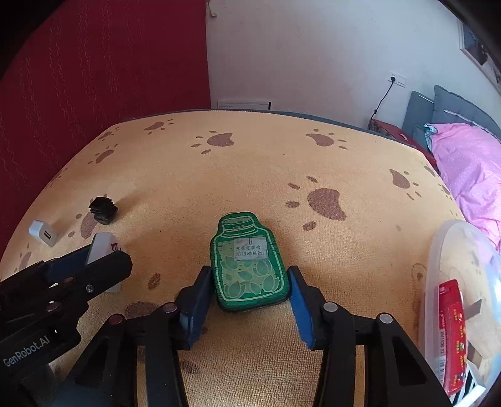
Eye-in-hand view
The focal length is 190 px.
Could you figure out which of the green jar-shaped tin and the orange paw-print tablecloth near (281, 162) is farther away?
The orange paw-print tablecloth.
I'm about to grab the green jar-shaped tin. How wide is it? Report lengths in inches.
1.7 inches.
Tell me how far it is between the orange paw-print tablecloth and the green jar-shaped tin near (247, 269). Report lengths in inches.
5.6 inches.
